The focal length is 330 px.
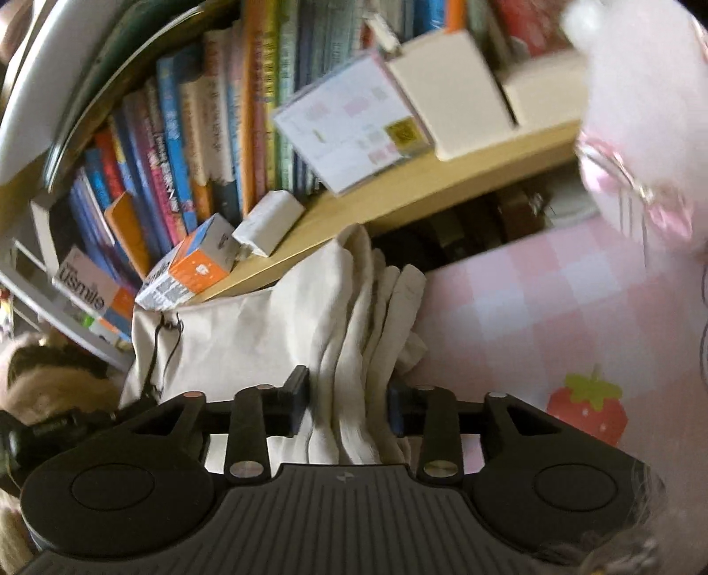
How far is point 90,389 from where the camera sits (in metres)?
0.372

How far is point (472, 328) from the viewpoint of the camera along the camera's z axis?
0.519 feet

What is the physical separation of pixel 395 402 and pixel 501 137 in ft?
0.527

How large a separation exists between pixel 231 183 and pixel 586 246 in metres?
0.290

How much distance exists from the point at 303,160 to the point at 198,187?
0.370ft

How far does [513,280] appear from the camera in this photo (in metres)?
0.158

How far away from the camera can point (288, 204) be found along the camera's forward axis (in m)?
0.250

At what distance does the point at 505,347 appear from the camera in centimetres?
14.1

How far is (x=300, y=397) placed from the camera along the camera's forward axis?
10.6 centimetres

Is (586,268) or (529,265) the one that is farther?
(529,265)

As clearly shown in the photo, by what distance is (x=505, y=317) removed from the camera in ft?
0.491

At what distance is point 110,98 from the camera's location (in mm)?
181

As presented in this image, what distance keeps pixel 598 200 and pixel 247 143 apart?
0.795 ft

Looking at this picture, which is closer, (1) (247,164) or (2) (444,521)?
(2) (444,521)

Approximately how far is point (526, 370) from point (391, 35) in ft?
0.676

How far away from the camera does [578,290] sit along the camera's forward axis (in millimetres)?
130

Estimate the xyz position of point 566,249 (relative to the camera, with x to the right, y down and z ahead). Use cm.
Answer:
(11.8, -2.3, 14.5)

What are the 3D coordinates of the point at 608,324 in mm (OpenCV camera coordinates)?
(118, 14, 111)

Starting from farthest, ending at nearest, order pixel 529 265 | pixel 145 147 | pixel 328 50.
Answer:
pixel 145 147, pixel 328 50, pixel 529 265

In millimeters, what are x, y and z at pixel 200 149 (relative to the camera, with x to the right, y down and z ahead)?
(-124, -125, 249)

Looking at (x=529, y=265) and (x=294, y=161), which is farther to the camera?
(x=294, y=161)

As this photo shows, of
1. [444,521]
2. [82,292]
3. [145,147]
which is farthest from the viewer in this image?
[82,292]

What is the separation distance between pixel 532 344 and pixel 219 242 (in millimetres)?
261
